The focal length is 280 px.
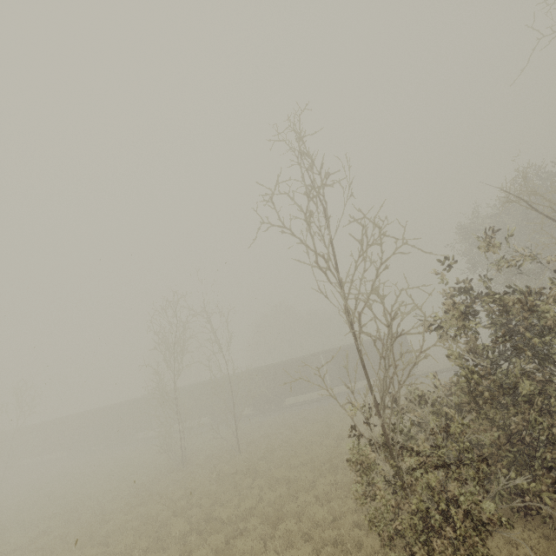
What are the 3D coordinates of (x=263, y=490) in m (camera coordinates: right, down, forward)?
(-0.63, 9.35, 12.23)

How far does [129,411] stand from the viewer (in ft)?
109

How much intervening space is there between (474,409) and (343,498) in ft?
21.2

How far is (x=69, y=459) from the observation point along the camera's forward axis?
112ft

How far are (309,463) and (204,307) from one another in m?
13.2

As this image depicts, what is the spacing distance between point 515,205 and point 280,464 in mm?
24153

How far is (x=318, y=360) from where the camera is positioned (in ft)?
110

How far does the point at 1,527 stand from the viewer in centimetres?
1574

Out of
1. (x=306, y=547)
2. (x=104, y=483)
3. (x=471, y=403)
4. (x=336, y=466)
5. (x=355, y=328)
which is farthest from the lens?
(x=355, y=328)

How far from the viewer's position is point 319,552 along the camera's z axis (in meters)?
7.97

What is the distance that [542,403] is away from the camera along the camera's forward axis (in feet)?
21.1

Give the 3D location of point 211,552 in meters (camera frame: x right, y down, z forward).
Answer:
(-2.05, 8.48, 8.57)

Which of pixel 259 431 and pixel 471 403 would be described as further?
pixel 259 431

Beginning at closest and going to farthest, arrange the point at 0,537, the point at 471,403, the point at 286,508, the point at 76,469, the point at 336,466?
the point at 471,403 → the point at 286,508 → the point at 336,466 → the point at 0,537 → the point at 76,469

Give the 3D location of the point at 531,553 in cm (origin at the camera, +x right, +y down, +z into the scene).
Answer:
(490, 534, 538)

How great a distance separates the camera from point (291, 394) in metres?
30.1

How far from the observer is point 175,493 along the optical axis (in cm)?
1405

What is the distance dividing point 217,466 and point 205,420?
2453 cm

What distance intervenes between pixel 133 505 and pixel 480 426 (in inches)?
643

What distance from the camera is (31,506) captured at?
18.6m

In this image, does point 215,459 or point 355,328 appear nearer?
point 215,459
